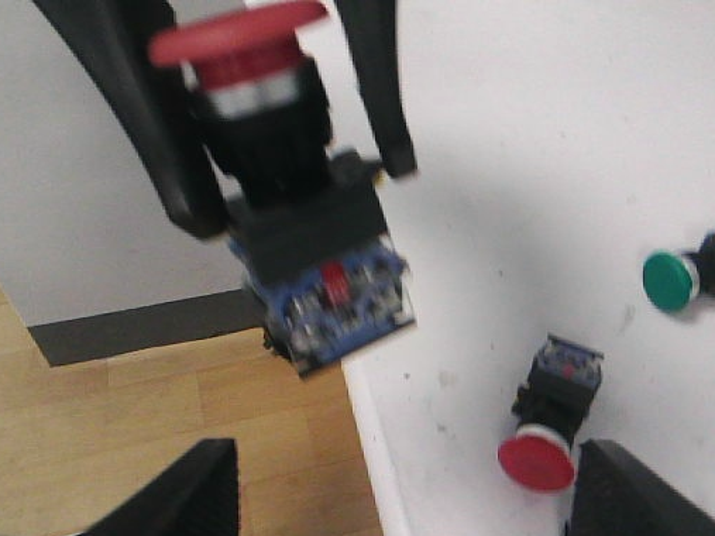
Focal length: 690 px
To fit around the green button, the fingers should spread 1.3 inches.
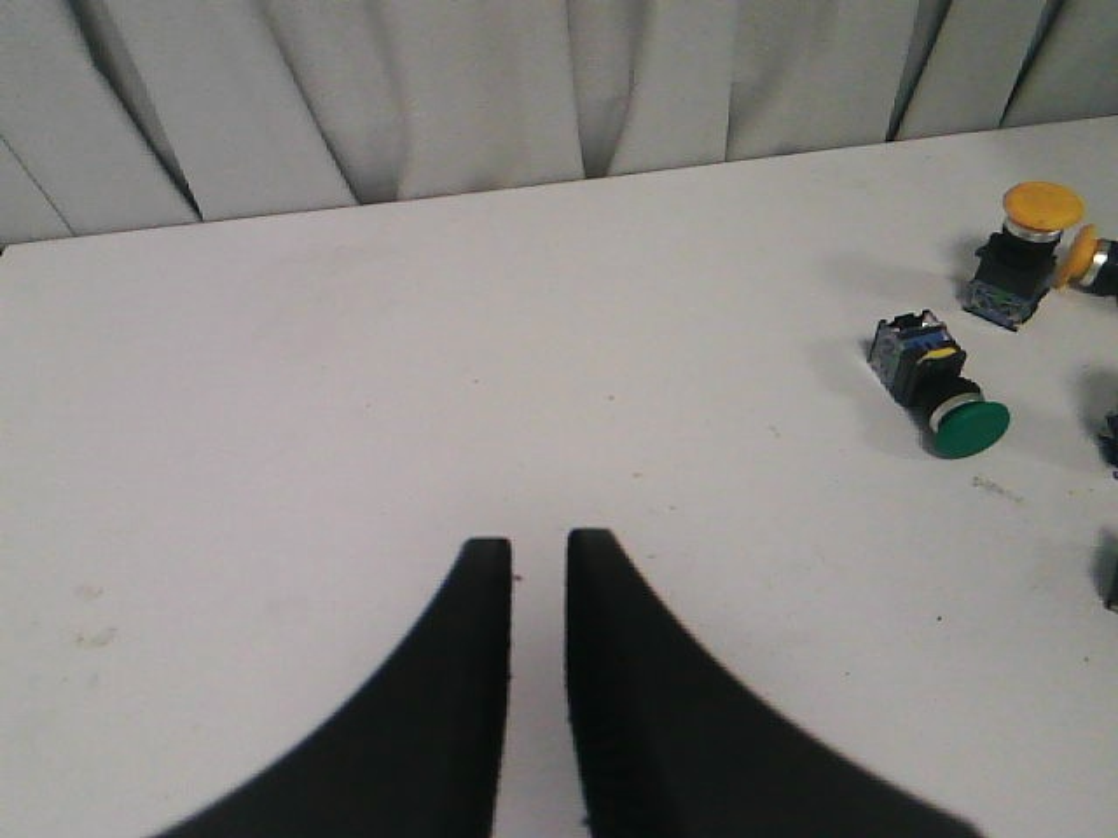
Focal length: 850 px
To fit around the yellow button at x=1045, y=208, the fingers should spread 1.5 inches.
